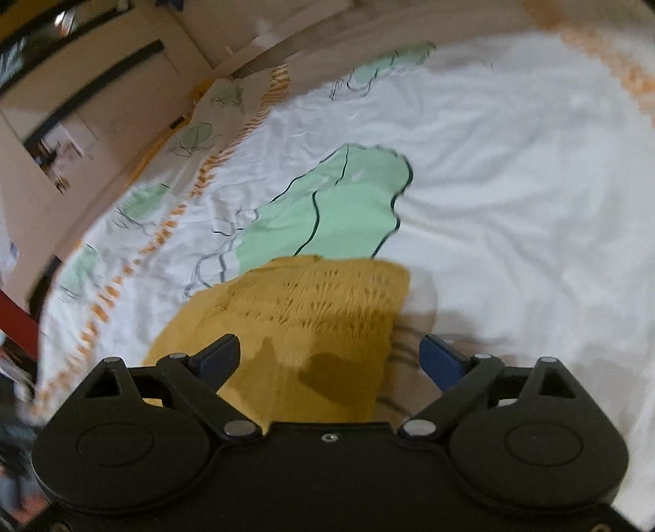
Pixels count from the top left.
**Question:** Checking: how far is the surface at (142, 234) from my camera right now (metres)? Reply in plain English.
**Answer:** The camera is 0.615 metres from the surface at (142, 234).

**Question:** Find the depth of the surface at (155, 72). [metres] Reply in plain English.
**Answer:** Roughly 0.879 metres from the viewpoint.

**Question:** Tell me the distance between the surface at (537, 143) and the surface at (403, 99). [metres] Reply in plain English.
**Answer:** Looks like 0.243 metres.

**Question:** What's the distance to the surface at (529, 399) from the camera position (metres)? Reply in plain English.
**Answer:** I'd estimate 0.059 metres.

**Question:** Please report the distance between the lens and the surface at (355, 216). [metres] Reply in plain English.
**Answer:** Depth: 0.257 metres.

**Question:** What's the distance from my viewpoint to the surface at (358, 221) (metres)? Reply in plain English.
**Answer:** Looks like 0.254 metres.

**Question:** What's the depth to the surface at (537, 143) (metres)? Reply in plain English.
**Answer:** I'd estimate 0.189 metres.

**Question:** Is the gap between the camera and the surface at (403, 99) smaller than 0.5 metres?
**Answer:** Yes.

